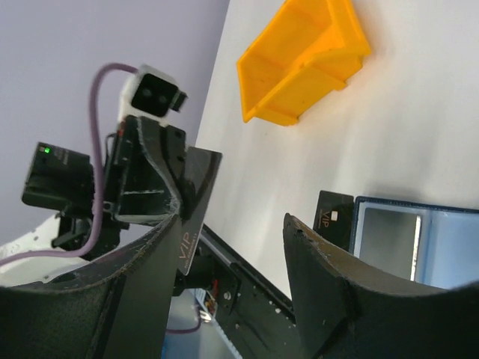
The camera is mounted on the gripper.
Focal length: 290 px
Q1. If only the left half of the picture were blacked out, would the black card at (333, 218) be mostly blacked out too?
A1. No

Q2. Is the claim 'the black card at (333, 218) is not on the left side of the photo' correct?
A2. Yes

